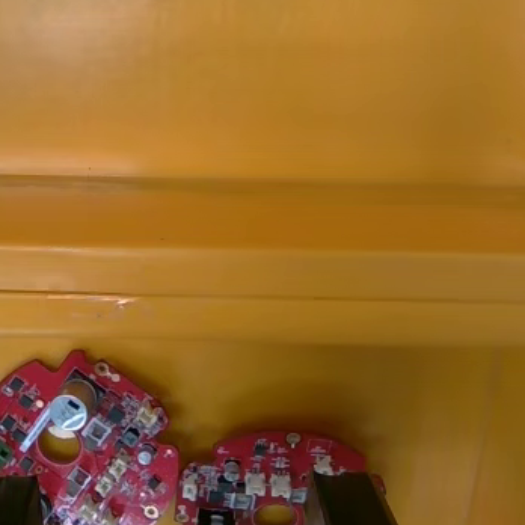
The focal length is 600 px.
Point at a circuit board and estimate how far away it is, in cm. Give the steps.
Pixel: (94, 450)
Endpoints: (6, 378), (155, 522)
Span in pixels = √((155 − 6)² + (522 − 378)²) = 207 px
Physical span ≈ 9.1 cm
Distance from the camera = focal length × physical span ÷ span in pixels = 600 × 9.1 ÷ 207 = 26.4 cm
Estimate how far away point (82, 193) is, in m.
0.216
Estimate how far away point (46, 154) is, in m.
0.230
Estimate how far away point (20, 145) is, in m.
0.229
